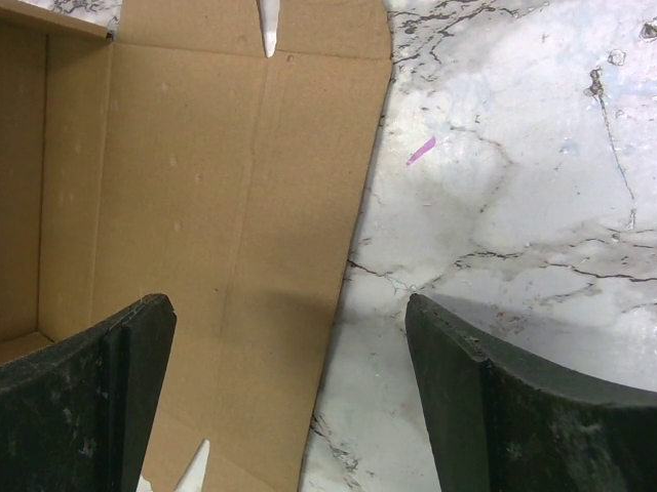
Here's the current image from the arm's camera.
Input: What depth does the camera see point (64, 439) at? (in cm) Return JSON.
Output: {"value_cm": 7.9}
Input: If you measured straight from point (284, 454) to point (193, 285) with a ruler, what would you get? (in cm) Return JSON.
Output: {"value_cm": 8.3}
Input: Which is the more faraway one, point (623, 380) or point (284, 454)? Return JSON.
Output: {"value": "point (284, 454)"}
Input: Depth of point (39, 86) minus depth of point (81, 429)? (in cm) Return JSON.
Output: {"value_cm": 13.3}
